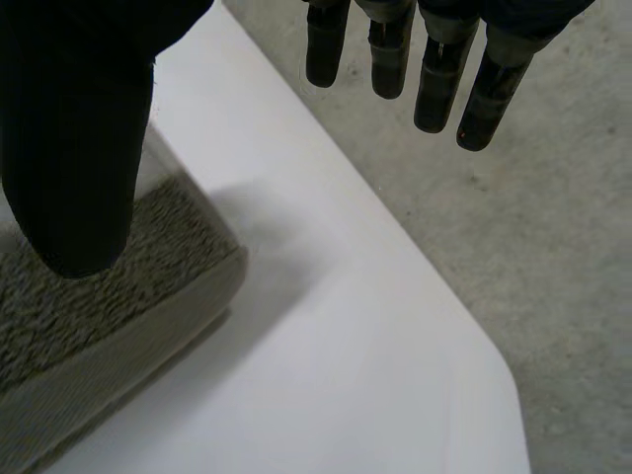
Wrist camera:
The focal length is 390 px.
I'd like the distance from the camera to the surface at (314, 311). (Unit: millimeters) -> 262
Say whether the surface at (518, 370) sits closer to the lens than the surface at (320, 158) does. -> No
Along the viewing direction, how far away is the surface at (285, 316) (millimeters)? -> 237
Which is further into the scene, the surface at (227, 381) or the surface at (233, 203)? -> surface at (233, 203)
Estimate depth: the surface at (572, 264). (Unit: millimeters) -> 465
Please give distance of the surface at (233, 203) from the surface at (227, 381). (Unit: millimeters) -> 122
